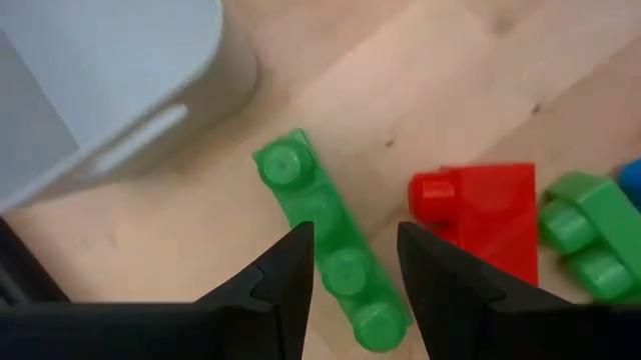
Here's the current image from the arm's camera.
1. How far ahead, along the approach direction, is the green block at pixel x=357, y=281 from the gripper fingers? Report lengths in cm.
Around 3.1 centimeters
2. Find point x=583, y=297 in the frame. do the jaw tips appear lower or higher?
Higher
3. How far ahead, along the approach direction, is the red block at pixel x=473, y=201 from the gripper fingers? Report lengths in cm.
Around 5.3 centimeters
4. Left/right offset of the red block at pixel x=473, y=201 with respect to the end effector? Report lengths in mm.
65 millimeters right
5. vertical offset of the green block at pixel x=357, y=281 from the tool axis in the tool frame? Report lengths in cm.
4.0 centimeters down
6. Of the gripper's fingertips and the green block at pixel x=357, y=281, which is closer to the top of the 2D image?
The gripper's fingertips
